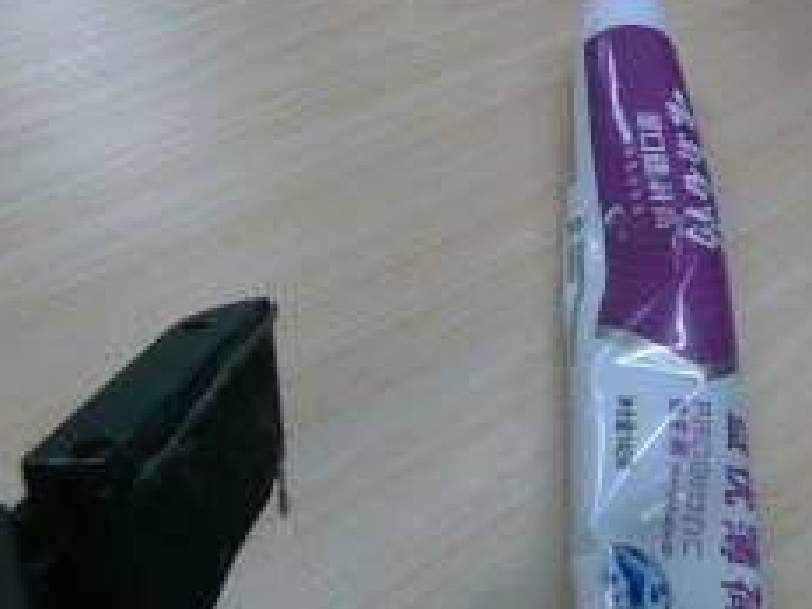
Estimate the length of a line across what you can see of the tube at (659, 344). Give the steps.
Real size ≈ 3.4 cm
Edges: (570, 347), (738, 343)
Size in the image = √((738 - 570)² + (347 - 343)²) = 168 px
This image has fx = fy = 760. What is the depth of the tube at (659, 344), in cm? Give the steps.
Depth = focal length · real size / size in the image = 760 · 3.4 / 168 = 15.4 cm
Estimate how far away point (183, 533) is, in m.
0.071
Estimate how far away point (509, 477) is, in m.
0.158
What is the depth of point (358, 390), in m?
0.170
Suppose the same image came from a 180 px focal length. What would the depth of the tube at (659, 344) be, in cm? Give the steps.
Depth = focal length · real size / size in the image = 180 · 3.4 / 168 = 3.6 cm
